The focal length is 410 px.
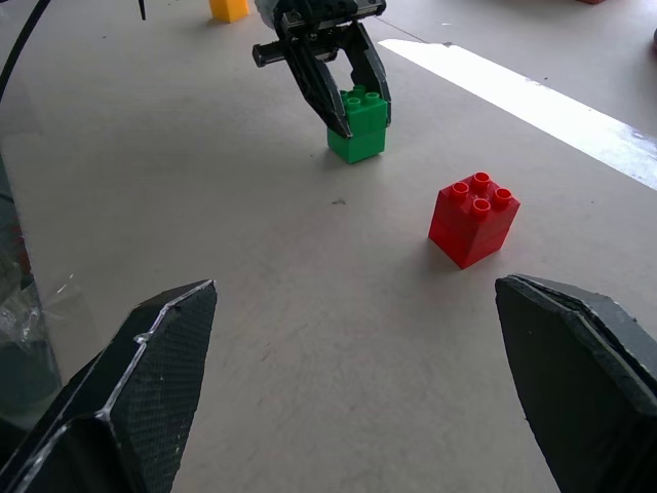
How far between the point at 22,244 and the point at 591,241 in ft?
1.158

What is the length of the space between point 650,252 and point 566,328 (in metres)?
0.213

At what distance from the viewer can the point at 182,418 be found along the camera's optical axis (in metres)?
0.077

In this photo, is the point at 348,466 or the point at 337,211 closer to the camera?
the point at 348,466

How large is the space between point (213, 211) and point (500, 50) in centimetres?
32.8

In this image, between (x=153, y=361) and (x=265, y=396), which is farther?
(x=265, y=396)

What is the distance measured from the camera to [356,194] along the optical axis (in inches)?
10.68

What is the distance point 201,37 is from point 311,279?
361 millimetres

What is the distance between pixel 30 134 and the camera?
1.112 feet

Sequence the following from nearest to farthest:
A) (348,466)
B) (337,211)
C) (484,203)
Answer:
(348,466) < (484,203) < (337,211)

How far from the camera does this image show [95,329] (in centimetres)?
21.1

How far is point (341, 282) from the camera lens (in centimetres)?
22.5

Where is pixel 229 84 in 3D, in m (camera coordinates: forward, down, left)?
(0.376, -0.152, 0.087)

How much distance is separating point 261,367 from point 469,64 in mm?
343

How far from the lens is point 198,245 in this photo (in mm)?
247

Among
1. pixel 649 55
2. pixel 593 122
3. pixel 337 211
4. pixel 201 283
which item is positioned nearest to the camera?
pixel 201 283

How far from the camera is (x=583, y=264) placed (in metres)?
0.224

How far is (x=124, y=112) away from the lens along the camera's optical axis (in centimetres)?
35.4

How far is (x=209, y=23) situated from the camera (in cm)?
47.5

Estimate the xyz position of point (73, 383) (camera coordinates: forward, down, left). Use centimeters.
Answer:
(6.0, 2.1, 3.8)

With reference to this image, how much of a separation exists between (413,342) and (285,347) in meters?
0.063

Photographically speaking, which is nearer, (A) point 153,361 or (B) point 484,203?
(A) point 153,361

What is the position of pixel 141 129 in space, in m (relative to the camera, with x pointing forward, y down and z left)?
(0.335, -0.098, 0.152)
